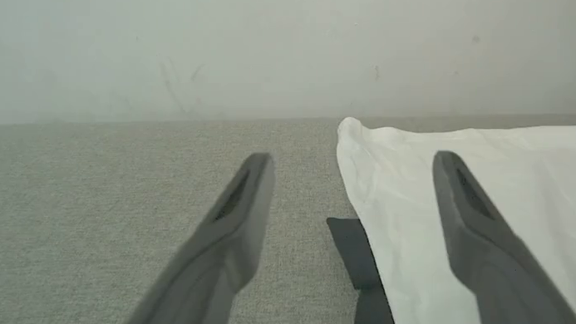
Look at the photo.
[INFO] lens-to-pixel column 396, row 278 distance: 208 mm.
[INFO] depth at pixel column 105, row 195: 314 mm.
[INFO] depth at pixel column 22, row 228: 290 mm.
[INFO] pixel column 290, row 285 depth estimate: 227 mm.
